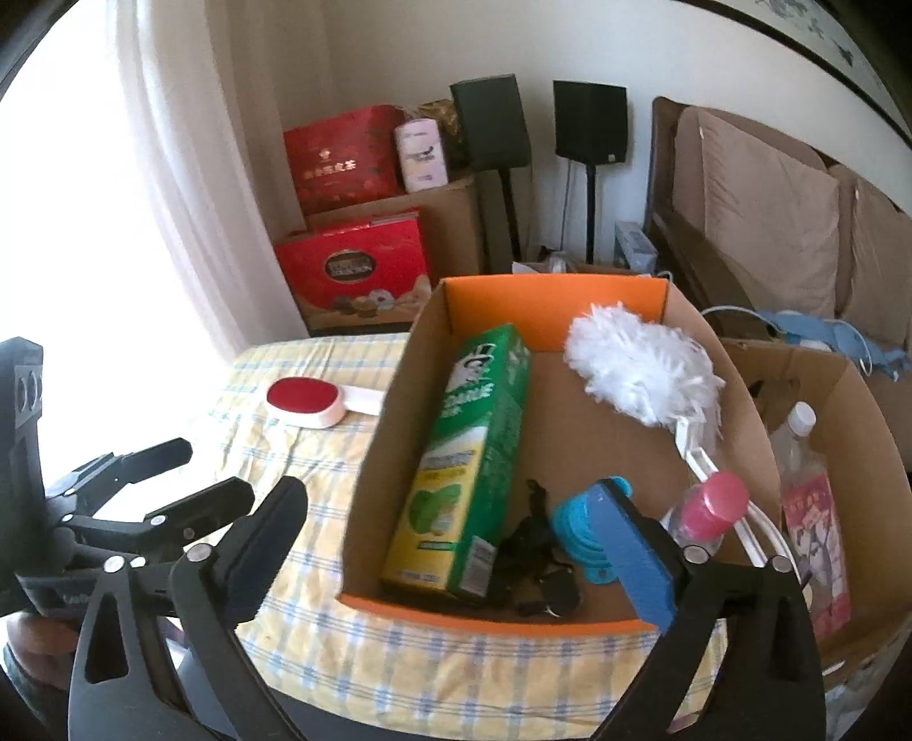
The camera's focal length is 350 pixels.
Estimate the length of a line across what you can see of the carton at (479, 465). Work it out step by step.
Physical span ≈ 6.7 cm
Endpoints: (424, 450), (513, 474)
Span in the image = √((513 - 424)² + (474 - 450)²) = 92 px
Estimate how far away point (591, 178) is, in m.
0.776
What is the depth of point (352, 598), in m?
0.139
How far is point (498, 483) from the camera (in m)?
0.228
